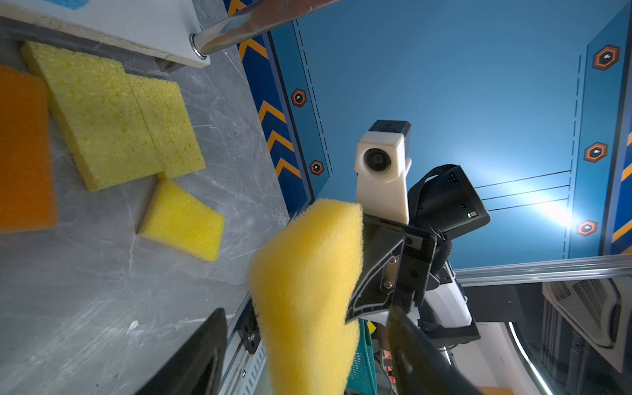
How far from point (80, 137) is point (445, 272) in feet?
1.424

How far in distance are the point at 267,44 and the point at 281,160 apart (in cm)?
29.8

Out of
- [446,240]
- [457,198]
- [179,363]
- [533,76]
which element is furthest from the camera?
[533,76]

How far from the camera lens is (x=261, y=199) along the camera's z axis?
53.8cm

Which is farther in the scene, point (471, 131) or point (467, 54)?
point (471, 131)

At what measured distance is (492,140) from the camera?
1.879ft

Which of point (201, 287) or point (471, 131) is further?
point (471, 131)

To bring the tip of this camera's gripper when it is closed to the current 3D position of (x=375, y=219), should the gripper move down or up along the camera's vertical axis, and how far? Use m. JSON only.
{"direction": "up", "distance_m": 0.029}

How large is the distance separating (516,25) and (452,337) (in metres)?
0.627

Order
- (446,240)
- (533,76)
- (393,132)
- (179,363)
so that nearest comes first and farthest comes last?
(179,363), (393,132), (446,240), (533,76)

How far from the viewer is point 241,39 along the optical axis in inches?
11.62

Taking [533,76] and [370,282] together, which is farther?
[533,76]

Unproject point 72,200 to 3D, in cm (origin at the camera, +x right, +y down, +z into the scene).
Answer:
(-21.5, 0.6, 20.3)

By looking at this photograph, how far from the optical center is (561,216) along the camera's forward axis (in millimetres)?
602

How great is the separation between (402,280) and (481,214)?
0.336 feet

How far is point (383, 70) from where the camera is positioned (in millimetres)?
569

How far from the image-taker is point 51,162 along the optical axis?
193 mm

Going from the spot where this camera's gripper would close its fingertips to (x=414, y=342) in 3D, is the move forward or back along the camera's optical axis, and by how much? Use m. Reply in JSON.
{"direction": "back", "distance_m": 0.022}

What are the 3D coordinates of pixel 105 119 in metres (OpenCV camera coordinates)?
(-0.206, -0.070, 0.225)

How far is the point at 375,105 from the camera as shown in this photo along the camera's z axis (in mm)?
601

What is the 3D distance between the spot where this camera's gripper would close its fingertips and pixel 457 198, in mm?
203

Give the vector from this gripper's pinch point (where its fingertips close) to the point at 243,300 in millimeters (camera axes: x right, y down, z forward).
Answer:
(-118, 134, 316)

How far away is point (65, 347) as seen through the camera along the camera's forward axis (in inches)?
7.22

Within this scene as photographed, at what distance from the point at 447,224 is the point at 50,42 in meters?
0.421

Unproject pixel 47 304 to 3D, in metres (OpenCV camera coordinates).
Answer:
(-0.209, 0.084, 0.178)

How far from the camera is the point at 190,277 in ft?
1.017

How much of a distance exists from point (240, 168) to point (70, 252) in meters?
0.303
